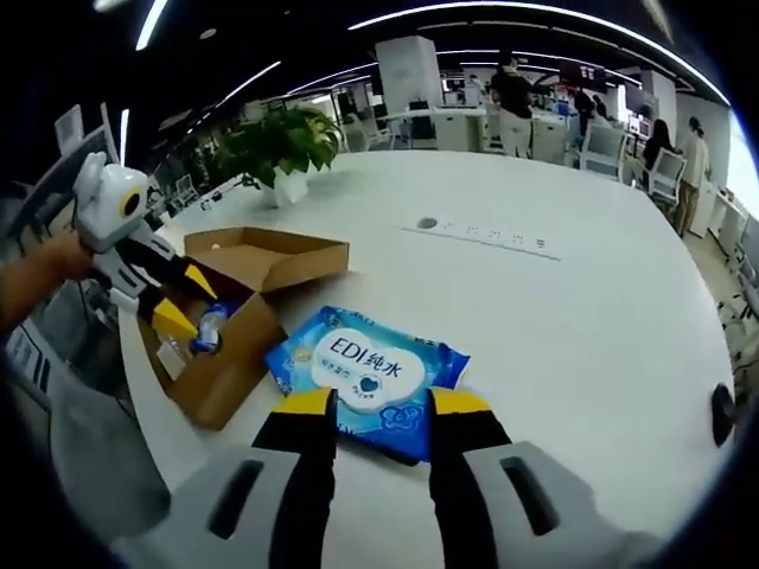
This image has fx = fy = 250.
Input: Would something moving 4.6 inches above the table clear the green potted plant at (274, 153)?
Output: no
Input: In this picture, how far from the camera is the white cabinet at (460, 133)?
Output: 97.9 inches
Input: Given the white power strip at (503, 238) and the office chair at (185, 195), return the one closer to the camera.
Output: the white power strip
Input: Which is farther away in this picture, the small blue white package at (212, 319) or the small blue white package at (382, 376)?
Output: the small blue white package at (212, 319)
